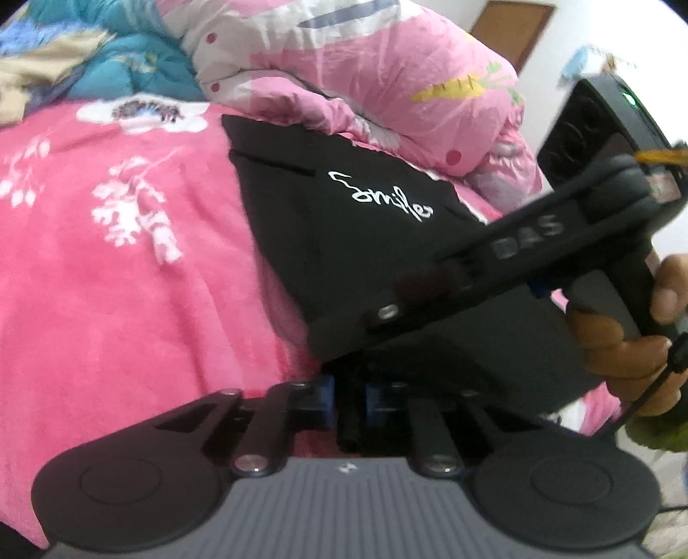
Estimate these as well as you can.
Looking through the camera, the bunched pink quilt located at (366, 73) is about fifty-six centimetres away.
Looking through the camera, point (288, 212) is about thirty centimetres away.
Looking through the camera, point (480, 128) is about sixty-eight centimetres away.
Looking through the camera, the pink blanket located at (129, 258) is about seventeen centimetres away.
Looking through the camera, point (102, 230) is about eighteen centimetres away.
